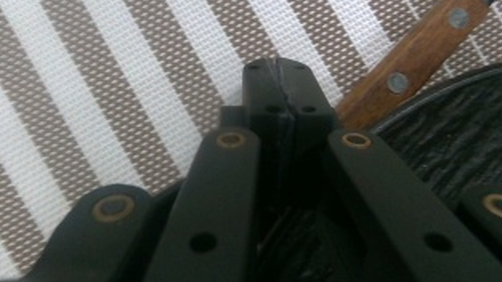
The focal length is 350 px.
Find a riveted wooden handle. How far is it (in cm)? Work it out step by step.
Location: (412, 69)
Edges: (396, 46), (428, 78)
Span in pixels = sqrt((428 - 396)**2 + (78 - 46)**2) = 45 px
Actual span ~ 1.3 cm
Distance from the camera = focal length * actual span / span in pixels = 350 * 1.3 / 45 = 10.1 cm
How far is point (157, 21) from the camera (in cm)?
10.8
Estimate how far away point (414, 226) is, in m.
0.056
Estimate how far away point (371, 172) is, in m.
0.069
